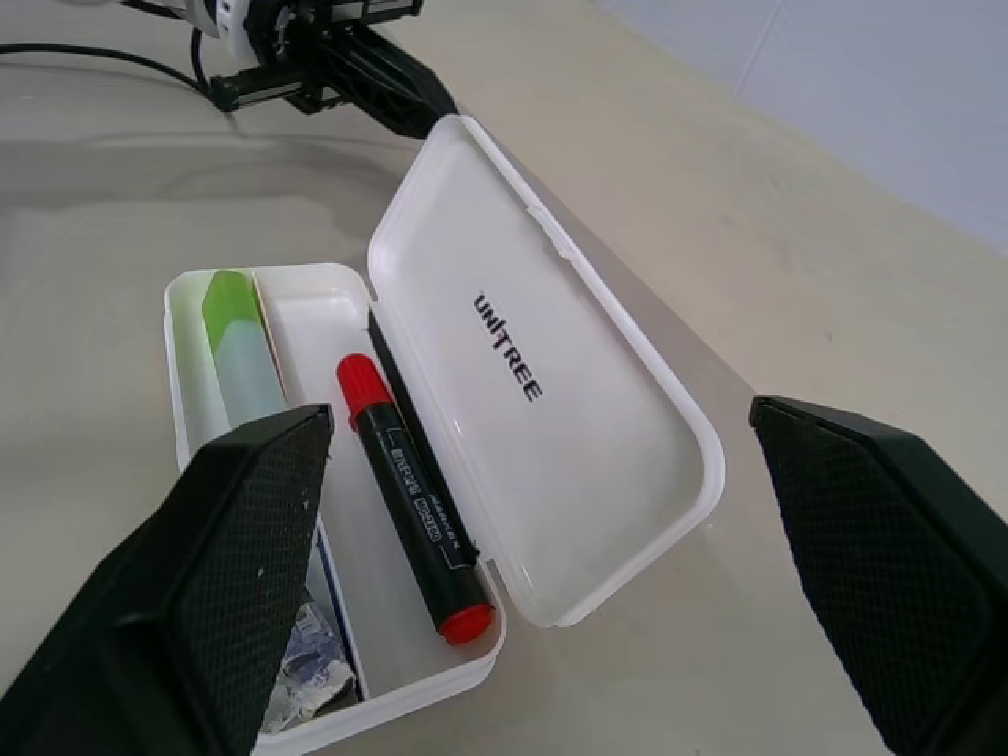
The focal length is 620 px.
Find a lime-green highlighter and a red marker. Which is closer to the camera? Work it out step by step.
Lime-green highlighter: pixel (232, 318), depth ≈ 25.3 cm
Red marker: pixel (429, 531), depth ≈ 20.8 cm
Comparison: 20.8 < 25.3
Closer to the camera: red marker
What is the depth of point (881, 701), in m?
0.07
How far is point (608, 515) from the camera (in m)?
0.17
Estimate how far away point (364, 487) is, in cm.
24.4
